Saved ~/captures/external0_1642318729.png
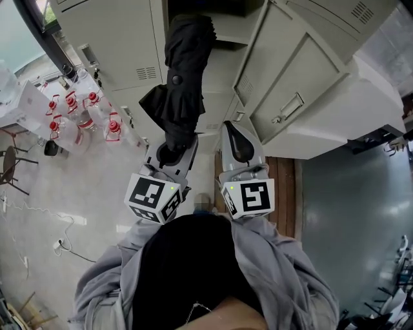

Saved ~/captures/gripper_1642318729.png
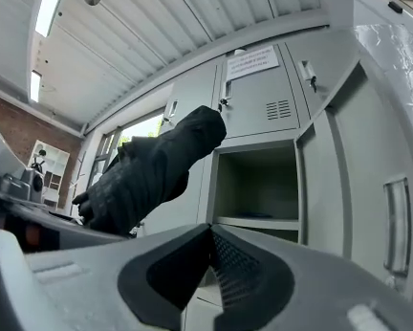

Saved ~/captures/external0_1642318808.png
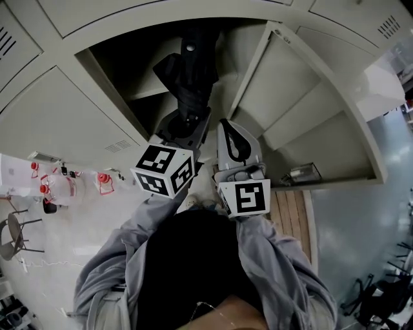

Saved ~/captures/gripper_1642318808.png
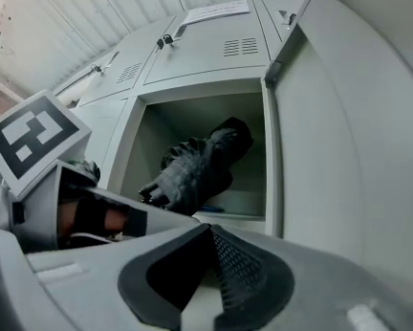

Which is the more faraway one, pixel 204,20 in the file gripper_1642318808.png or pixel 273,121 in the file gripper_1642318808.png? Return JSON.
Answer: {"estimate": "pixel 204,20 in the file gripper_1642318808.png"}
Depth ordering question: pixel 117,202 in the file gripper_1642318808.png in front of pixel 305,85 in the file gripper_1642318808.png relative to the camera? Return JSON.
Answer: {"estimate": true}
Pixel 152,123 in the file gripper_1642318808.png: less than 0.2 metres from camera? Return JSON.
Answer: {"estimate": false}
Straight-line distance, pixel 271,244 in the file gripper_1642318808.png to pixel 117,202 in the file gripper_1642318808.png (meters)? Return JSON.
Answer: {"estimate_m": 0.098}
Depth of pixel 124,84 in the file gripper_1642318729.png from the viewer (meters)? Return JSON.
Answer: {"estimate_m": 2.041}
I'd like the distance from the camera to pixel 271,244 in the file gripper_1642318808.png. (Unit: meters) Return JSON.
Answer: {"estimate_m": 0.071}
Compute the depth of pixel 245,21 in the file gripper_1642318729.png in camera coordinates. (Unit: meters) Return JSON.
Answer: {"estimate_m": 1.038}
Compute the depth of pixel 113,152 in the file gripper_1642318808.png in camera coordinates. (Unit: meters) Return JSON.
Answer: {"estimate_m": 0.233}
